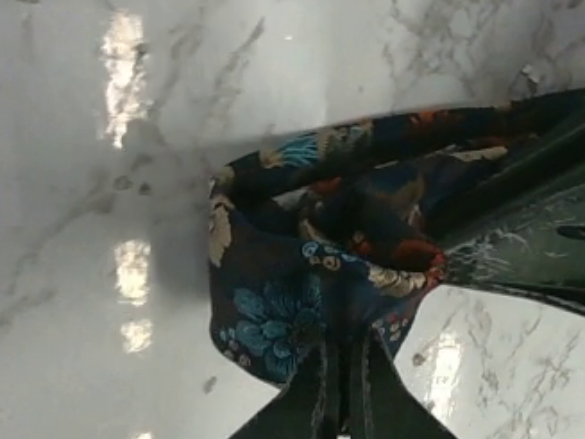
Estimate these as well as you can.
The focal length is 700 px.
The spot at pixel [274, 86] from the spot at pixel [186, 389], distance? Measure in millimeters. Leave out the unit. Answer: 83
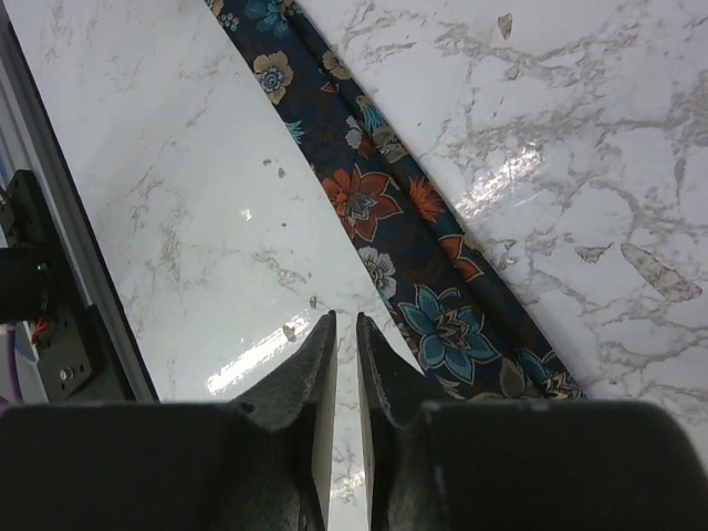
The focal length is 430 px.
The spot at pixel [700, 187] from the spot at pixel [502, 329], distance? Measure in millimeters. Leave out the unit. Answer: 78
